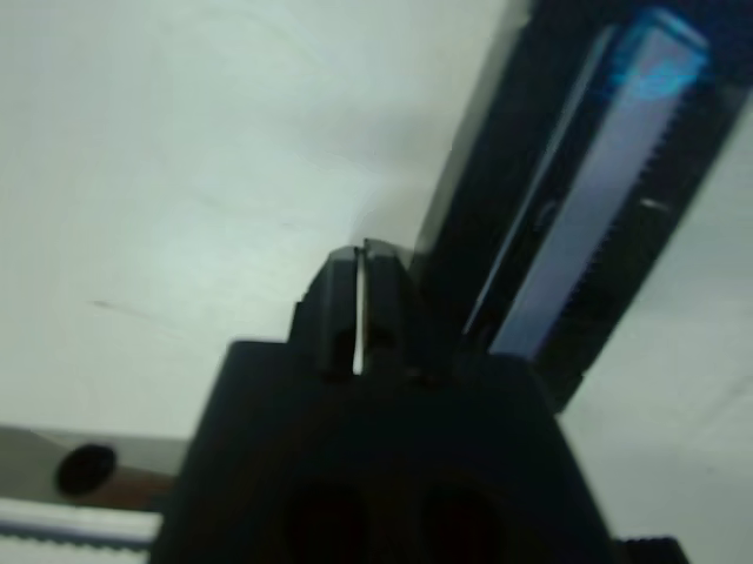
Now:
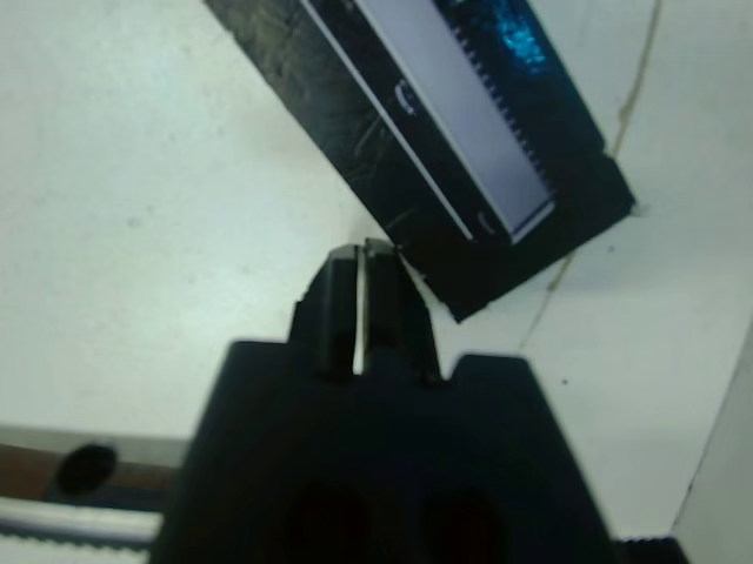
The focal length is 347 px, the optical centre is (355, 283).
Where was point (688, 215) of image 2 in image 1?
out of view
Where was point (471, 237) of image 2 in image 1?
moved
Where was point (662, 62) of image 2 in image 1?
out of view
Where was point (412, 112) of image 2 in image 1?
moved
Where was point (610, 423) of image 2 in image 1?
[735, 516]
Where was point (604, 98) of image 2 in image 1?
out of view
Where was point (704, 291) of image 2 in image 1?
out of view
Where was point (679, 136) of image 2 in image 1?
out of view
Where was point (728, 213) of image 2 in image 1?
out of view
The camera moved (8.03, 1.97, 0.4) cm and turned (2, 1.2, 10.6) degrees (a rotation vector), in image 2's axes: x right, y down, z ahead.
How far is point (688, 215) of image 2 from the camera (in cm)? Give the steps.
In image 1: out of view, so can't triangulate
Depth ~ 10.9 cm
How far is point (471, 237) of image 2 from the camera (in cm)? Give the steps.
In image 1: it moved, so can't triangulate
Depth ~ 10.0 cm
